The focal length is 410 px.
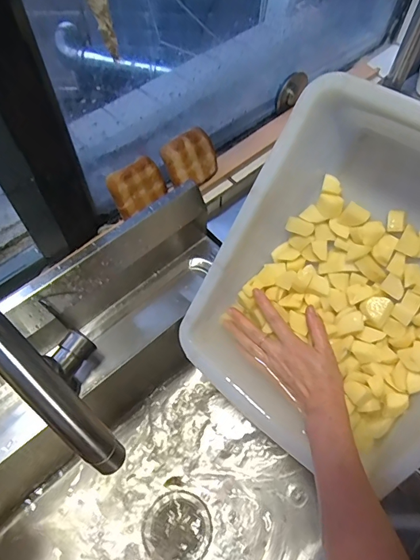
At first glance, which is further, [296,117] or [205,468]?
[205,468]

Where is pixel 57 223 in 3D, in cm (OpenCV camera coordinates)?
(-21.0, -7.7, 56.1)

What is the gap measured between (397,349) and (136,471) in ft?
1.595

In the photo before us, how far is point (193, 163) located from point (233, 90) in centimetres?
36.5

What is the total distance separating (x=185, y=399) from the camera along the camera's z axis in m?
0.781

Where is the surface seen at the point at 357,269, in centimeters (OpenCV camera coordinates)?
(18.5, -1.3, 51.2)

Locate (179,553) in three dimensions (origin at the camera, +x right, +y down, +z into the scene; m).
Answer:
(-0.049, 0.440, 0.655)

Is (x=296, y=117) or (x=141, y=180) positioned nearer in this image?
(x=296, y=117)

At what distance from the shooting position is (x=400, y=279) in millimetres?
483

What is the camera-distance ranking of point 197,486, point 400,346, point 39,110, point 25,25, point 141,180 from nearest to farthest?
point 25,25
point 39,110
point 400,346
point 141,180
point 197,486

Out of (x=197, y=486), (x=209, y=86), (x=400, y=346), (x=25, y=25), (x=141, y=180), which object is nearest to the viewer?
(x=25, y=25)

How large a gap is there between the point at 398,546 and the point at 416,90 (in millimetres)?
903

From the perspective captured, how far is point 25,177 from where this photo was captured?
47.9cm

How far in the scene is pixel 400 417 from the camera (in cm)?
48.7

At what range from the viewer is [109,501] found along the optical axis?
2.244ft

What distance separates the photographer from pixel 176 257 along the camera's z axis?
67.6cm

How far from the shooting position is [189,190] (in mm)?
606

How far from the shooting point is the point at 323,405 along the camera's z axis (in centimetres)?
46.6

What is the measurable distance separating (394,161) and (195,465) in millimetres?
582

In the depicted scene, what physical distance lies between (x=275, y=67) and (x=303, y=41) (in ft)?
0.524

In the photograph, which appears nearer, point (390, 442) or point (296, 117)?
point (296, 117)

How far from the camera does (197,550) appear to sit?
0.656 metres

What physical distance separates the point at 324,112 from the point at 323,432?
34.2 cm
